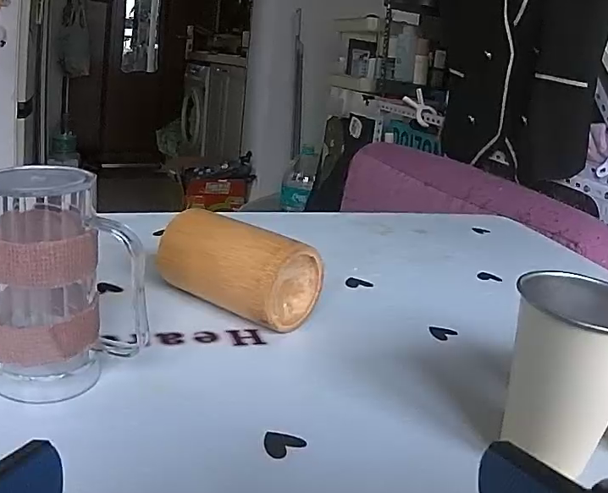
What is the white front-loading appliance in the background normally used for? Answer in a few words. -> Washing clothes
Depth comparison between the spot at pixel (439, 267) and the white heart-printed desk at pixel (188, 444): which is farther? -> the spot at pixel (439, 267)
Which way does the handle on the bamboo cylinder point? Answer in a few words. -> The bamboo cylinder has no handle.
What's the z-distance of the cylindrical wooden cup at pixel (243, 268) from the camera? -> 46.4 centimeters
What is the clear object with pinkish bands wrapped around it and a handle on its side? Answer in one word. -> Mug
